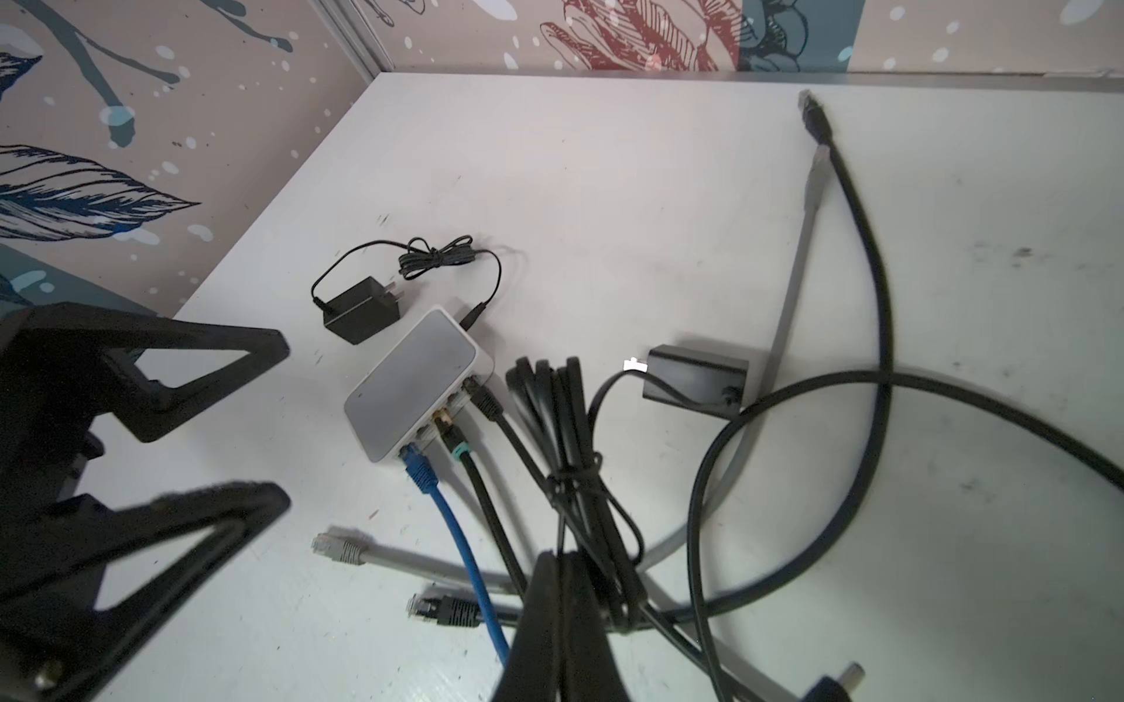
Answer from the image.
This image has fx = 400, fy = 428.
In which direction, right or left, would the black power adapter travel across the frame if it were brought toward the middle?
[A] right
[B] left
A
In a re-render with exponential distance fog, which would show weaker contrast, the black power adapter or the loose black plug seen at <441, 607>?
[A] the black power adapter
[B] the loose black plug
A
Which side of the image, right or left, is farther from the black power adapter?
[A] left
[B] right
B
